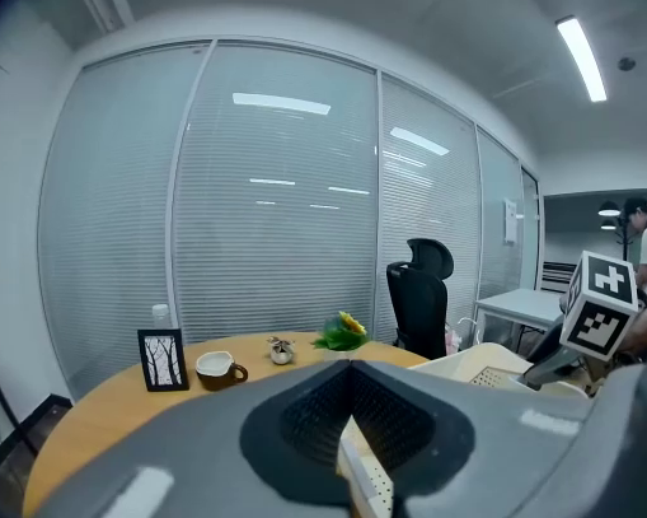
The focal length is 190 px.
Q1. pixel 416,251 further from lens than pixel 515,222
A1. No.

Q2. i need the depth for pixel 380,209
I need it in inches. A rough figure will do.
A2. 41 in.

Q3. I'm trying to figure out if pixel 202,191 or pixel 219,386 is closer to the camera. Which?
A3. Pixel 219,386.

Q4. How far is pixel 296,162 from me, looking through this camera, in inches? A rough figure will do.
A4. 36 in.

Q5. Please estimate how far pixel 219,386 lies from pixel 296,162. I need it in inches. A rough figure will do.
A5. 37 in.

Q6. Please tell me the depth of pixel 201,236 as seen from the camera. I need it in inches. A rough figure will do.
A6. 33 in.

